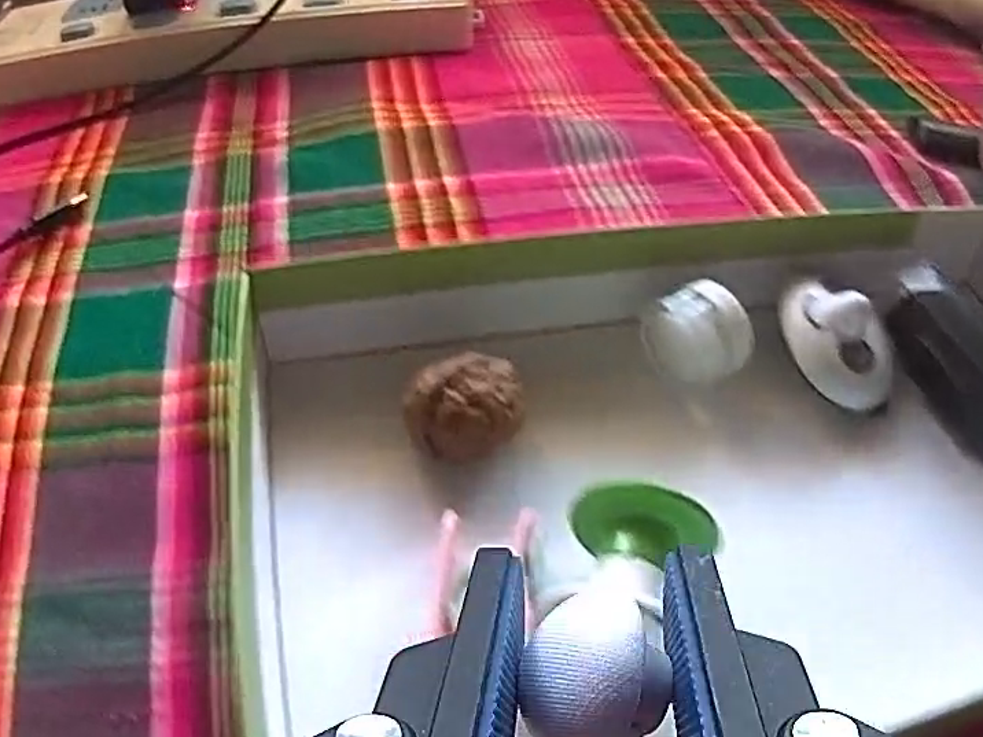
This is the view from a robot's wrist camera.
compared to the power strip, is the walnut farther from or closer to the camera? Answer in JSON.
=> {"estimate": "closer"}
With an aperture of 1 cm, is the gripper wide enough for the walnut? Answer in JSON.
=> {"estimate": false}
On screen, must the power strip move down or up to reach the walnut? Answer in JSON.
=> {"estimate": "down"}
